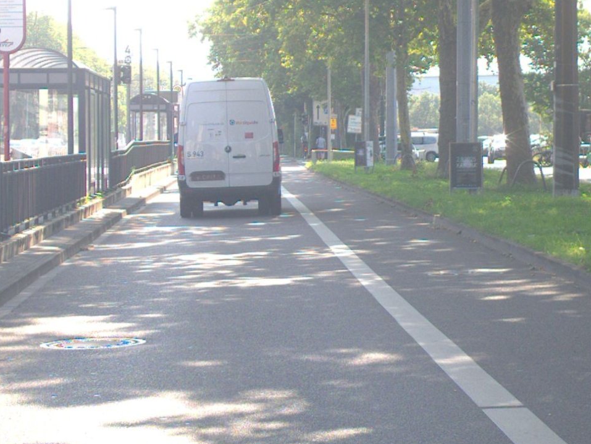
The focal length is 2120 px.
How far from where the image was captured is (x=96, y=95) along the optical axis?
40.5 meters

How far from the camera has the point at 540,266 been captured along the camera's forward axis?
76.1 feet

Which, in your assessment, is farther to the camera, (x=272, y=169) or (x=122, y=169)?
(x=122, y=169)

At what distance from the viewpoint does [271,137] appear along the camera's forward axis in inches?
1555

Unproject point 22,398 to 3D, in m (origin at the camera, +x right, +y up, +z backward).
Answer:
(-1.65, -1.06, -12.83)

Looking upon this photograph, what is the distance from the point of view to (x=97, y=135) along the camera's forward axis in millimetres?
40808

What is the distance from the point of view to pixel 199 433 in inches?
437

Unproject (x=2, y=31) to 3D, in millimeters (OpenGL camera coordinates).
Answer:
(-3340, 2160, -24060)

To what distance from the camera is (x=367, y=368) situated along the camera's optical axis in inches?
547

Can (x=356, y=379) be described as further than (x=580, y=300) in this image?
No

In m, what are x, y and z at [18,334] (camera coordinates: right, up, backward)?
(-2.23, -0.89, -17.04)

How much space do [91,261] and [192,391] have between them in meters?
13.8

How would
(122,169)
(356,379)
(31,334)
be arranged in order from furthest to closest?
(122,169)
(31,334)
(356,379)

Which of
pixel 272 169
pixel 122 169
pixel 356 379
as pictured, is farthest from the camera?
pixel 122 169

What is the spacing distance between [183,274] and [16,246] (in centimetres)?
207

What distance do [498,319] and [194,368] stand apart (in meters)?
3.72

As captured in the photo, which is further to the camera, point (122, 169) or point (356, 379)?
point (122, 169)

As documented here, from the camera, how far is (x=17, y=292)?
19923 mm

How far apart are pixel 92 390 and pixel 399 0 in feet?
210

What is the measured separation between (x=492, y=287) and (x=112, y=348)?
5.88 metres

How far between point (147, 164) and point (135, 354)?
4101 cm

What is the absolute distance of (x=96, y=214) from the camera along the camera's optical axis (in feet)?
118

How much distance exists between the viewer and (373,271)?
23145mm
